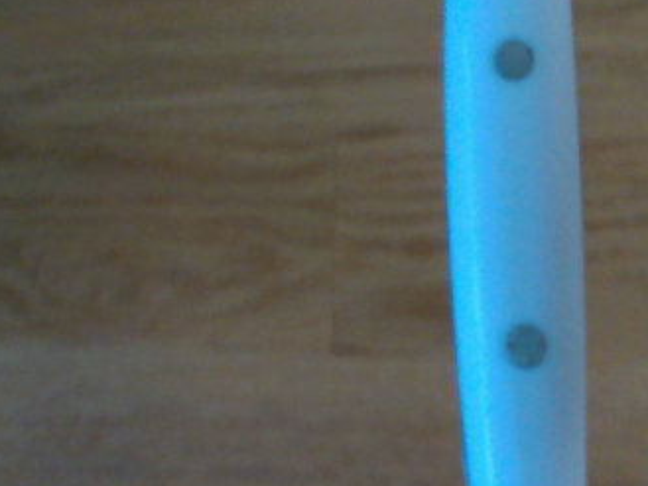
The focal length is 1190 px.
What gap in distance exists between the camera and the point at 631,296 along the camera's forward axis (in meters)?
0.25

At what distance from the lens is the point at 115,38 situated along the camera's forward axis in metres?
0.26

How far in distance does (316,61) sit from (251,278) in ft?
0.16

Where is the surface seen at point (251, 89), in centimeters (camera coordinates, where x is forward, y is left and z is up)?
(25.7, 1.6, 3.3)

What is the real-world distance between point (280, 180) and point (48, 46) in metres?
0.06

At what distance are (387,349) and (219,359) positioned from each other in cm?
3.5

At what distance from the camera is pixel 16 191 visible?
254 mm

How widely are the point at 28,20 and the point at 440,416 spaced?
12.4cm

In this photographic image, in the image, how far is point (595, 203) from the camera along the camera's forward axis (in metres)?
0.25

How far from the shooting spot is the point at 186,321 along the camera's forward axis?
24.9 cm

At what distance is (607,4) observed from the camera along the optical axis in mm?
259

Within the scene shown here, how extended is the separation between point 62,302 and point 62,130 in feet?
0.12

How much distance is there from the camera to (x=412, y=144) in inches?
10.02

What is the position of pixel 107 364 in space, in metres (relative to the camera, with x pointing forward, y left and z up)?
(0.247, 0.045, -0.026)

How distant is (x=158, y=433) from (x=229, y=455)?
0.01m

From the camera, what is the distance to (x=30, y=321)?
0.817ft

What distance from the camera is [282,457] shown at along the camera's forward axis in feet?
0.80

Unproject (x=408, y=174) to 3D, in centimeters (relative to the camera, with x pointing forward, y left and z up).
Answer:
(25.3, -1.8, 1.5)
